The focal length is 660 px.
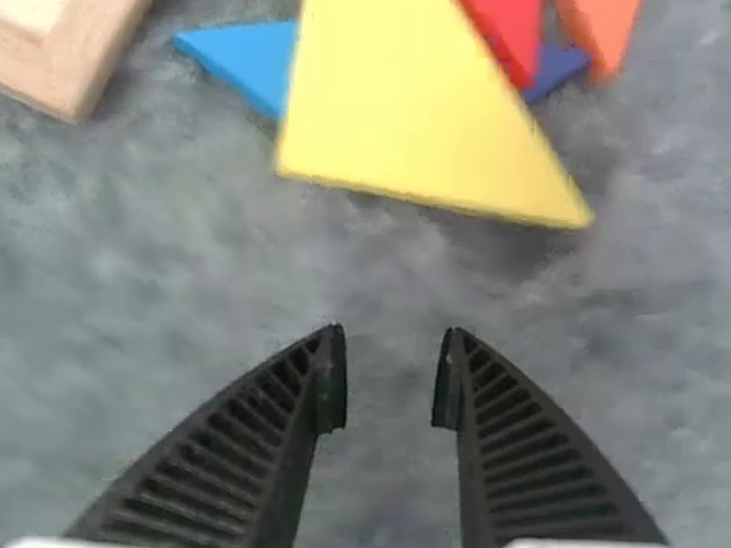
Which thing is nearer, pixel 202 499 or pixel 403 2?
pixel 202 499

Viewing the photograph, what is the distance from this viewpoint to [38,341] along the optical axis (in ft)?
0.41

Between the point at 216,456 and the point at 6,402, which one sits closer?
the point at 216,456

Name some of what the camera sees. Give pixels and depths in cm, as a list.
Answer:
- yellow triangle [413, 99]: 12.9 cm

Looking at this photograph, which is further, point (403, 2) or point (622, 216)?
point (622, 216)

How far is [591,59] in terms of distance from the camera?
5.89 inches

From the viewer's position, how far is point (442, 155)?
130 millimetres

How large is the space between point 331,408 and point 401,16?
7.6 centimetres

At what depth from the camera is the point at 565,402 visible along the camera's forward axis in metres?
0.15

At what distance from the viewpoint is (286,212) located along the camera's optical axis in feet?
0.45

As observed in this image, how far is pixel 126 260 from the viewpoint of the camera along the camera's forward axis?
12.9 cm

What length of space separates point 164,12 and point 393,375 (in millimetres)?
87

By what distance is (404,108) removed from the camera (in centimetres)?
12.8

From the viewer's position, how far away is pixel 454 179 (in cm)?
13.0

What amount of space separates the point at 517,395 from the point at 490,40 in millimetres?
74

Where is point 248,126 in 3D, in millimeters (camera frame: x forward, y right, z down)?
(135, -24, -30)

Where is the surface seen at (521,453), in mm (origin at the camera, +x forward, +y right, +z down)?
(97, 23, 26)
